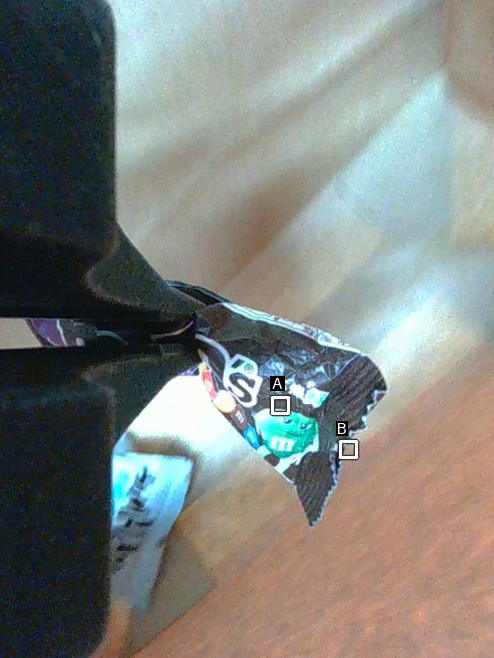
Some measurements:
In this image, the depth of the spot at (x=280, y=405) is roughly 13 centimetres.
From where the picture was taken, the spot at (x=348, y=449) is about 31 centimetres away.
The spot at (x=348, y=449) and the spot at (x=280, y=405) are 21 centimetres apart.
